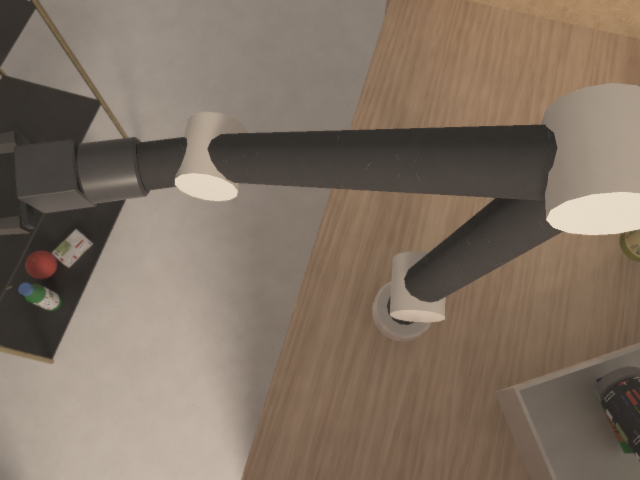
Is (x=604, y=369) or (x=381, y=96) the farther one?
(x=381, y=96)

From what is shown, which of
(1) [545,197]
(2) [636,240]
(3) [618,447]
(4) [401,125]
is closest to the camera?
(1) [545,197]

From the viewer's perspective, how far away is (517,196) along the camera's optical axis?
34.7 cm

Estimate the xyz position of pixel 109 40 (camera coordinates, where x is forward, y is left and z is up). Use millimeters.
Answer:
(1759, 702, 666)

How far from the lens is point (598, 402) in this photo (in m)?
0.715

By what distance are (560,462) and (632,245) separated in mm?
325

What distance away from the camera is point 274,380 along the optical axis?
28.66 inches

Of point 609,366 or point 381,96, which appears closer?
point 609,366

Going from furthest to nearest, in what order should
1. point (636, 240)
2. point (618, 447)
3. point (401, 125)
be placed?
1. point (401, 125)
2. point (636, 240)
3. point (618, 447)

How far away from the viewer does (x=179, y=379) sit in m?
1.387

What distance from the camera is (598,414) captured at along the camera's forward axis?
71.0 cm

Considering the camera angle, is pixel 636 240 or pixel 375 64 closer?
pixel 636 240

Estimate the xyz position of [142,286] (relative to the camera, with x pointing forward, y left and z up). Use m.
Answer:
(1.473, 0.496, -0.130)

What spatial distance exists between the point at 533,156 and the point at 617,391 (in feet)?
1.440

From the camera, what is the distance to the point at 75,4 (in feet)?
5.938

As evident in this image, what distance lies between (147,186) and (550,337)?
0.578m

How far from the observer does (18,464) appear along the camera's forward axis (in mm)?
1318

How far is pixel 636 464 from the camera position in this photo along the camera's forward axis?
0.689 m

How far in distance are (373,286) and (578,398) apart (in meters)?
0.315

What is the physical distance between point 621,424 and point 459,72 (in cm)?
58.8

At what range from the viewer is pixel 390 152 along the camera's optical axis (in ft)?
1.269

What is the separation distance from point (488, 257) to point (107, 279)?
1282 millimetres

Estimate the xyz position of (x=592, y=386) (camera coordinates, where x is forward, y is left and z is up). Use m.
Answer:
(0.722, -0.373, -0.201)
